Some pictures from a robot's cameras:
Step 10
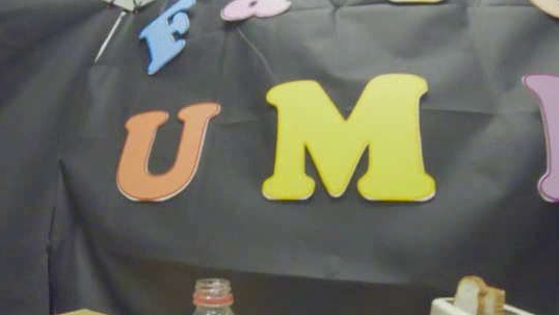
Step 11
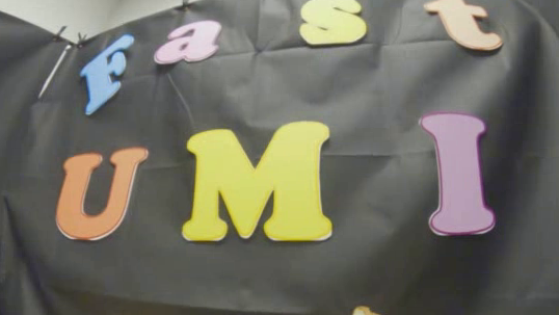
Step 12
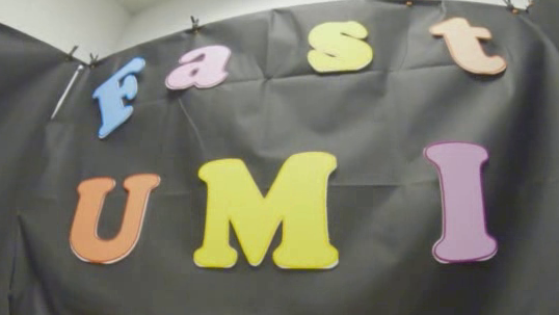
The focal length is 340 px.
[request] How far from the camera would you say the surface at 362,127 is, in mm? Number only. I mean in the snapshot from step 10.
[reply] 725
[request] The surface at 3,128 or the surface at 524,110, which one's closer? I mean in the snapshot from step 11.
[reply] surface at 524,110
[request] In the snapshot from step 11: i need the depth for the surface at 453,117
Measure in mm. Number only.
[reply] 742
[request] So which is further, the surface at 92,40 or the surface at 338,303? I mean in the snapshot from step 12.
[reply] surface at 92,40
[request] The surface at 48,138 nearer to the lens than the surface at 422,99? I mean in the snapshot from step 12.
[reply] no
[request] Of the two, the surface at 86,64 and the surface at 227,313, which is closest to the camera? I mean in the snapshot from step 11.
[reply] surface at 227,313
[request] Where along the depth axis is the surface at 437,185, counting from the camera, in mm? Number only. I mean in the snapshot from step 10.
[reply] 625
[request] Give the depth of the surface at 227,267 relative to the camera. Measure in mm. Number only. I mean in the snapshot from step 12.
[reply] 781
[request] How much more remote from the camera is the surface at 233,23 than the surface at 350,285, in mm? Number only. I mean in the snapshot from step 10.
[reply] 399
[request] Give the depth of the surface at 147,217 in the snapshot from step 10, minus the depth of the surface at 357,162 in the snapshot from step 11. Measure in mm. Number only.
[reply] 126
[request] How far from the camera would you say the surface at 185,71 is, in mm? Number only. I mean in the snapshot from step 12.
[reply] 1167
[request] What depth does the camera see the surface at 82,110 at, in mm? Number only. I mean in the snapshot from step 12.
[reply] 1295
